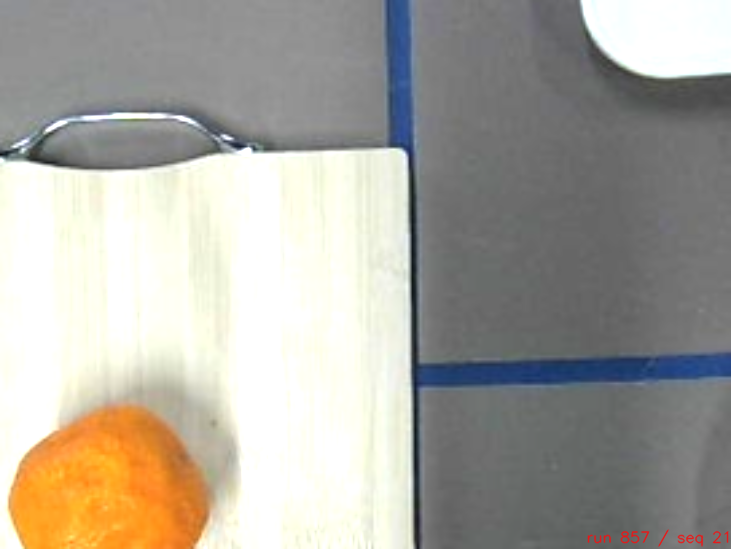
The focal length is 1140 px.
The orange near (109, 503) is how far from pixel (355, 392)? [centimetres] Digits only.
12
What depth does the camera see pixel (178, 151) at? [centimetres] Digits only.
49
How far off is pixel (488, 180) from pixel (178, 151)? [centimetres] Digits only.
13
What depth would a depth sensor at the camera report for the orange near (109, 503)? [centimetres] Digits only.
41
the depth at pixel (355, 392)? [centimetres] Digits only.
48
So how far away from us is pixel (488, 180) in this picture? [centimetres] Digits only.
49
